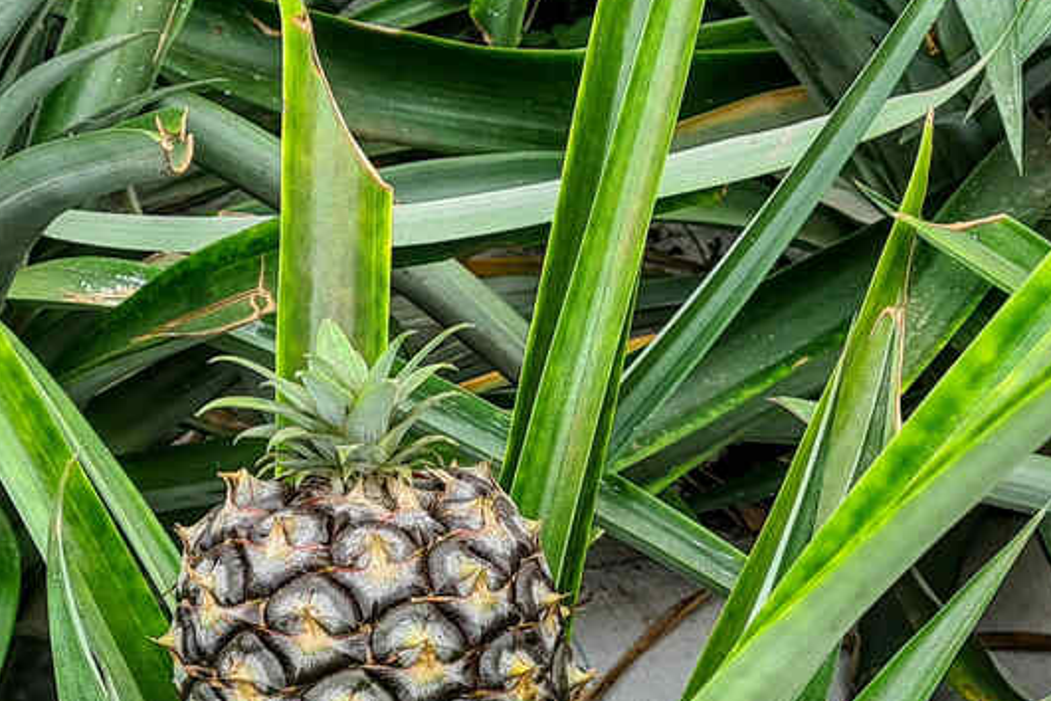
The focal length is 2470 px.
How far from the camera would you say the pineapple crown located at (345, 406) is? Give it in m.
About 0.804 meters.

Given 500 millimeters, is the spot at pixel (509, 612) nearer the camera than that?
No.

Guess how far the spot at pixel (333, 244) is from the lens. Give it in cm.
About 88.9 centimeters.

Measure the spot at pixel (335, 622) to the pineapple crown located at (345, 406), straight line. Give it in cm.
About 7.7 centimeters.

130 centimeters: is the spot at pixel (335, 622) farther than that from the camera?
No.

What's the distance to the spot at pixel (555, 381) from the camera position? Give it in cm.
About 87.6 centimeters.

